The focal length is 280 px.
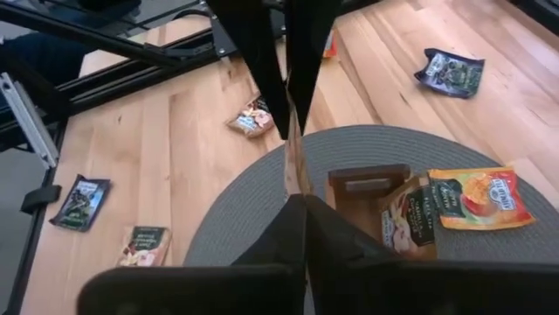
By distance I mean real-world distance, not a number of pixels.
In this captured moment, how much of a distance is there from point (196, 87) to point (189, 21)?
194 mm

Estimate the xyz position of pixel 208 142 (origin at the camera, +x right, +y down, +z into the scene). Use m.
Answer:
(-0.096, -0.024, 0.397)

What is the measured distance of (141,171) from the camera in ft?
1.303

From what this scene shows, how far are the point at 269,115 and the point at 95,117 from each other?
1.051 feet

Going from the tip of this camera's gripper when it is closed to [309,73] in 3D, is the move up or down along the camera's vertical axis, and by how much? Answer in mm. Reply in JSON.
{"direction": "up", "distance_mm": 50}

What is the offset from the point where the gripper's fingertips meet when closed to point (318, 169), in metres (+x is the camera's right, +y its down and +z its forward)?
(0.038, -0.007, 0.223)

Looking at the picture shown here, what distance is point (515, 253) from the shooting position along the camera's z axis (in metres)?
0.243

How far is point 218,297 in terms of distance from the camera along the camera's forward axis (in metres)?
0.035

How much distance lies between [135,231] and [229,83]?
0.253m

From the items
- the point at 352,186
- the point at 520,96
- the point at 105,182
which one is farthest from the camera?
the point at 105,182

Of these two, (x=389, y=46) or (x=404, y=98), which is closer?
(x=404, y=98)

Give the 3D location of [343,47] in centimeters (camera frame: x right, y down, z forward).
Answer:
(10.2, -17.0, 43.0)

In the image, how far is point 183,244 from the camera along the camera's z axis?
324 millimetres

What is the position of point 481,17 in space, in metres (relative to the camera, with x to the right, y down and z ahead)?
(0.289, -0.201, 0.395)

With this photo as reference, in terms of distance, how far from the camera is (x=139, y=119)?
457mm

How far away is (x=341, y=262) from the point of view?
2.45 inches

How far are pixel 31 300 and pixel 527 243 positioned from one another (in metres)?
0.529

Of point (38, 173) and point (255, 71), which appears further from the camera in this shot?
point (38, 173)

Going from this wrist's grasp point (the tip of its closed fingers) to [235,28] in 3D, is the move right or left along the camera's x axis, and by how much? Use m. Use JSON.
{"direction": "left", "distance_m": 0.024}

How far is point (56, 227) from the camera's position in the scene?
1.260 ft

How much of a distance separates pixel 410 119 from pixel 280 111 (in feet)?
0.908

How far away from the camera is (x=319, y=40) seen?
9.7cm

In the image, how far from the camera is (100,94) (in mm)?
492

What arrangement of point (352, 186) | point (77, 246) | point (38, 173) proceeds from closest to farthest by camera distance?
point (352, 186) < point (77, 246) < point (38, 173)

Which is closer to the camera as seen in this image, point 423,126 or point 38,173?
point 423,126

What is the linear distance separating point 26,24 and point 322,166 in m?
0.431

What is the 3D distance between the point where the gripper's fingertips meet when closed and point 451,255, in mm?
219
